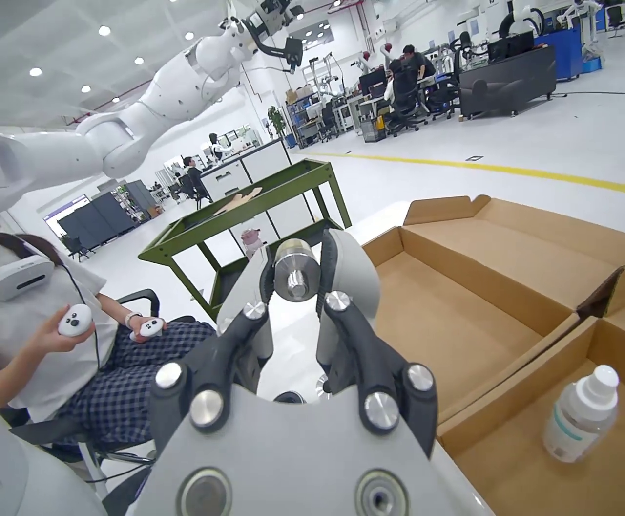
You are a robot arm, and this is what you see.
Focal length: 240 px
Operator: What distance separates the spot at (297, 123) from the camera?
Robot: 18.2 ft
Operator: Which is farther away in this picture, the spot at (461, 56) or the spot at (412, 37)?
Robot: The spot at (412, 37)
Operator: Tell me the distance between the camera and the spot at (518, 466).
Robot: 0.6 ft
